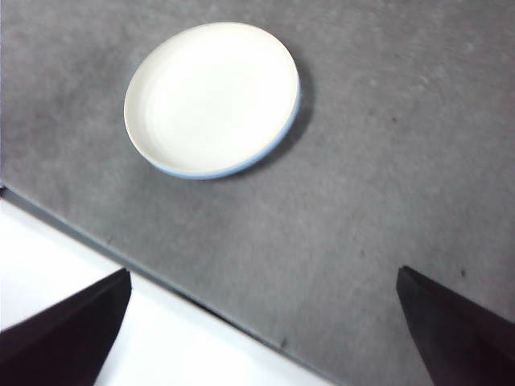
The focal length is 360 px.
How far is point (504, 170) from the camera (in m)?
0.331
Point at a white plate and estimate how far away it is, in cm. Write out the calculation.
Location: (212, 100)
Opposite edges: (137, 150), (287, 50)
Span in pixels = sqrt((287 - 137)^2 + (150 - 50)^2) = 180 px
Actual span: about 20.1 cm
Depth = focal length * actual span / span in pixels = 360 * 20.1 / 180 = 40.2 cm
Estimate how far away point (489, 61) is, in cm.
38.0
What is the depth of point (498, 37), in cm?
39.0
